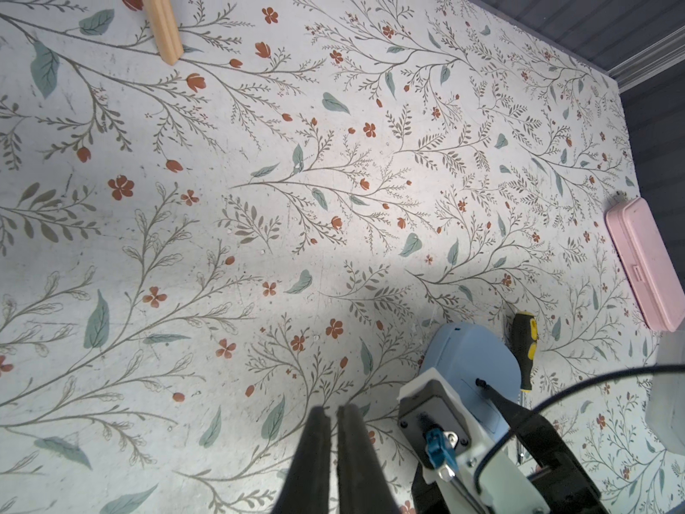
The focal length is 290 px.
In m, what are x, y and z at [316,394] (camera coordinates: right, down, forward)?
(-0.023, 0.108, 0.242)

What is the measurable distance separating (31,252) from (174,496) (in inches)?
7.01

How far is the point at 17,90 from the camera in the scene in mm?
186

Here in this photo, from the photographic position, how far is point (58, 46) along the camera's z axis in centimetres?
20.0

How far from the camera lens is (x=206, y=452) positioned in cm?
20.1

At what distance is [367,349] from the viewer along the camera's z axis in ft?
0.89

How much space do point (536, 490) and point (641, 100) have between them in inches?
30.89

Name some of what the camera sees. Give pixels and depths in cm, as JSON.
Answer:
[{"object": "alarm", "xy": [471, 355], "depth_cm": 26.3}, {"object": "black-and-yellow screwdriver", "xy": [524, 343], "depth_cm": 33.6}]

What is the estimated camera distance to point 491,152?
0.40 m

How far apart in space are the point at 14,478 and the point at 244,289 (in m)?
0.16

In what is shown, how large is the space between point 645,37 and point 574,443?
0.68 meters

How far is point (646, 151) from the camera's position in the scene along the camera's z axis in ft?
1.98

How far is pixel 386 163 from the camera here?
1.034 ft

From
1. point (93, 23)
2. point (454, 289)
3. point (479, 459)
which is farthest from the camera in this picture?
point (454, 289)

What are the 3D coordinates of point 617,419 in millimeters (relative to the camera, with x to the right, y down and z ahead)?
(385, 213, 422)

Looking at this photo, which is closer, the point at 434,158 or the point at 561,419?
the point at 434,158

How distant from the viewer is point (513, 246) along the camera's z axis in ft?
1.26

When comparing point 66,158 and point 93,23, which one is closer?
point 66,158
